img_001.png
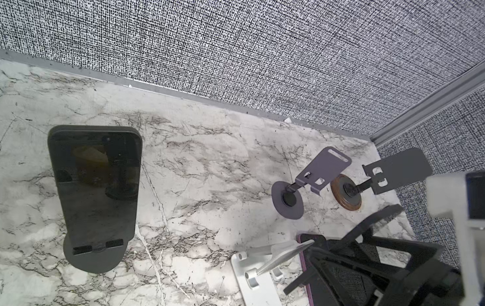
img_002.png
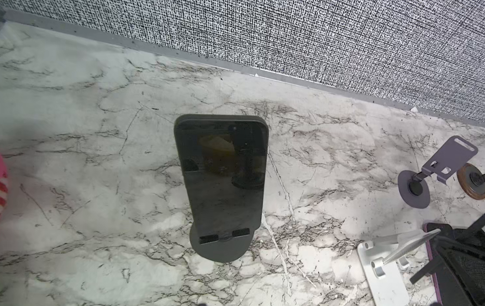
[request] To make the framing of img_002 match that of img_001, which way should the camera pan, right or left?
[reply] right
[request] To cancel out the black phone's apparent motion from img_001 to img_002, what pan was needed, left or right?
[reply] right
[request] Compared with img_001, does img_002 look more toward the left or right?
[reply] left
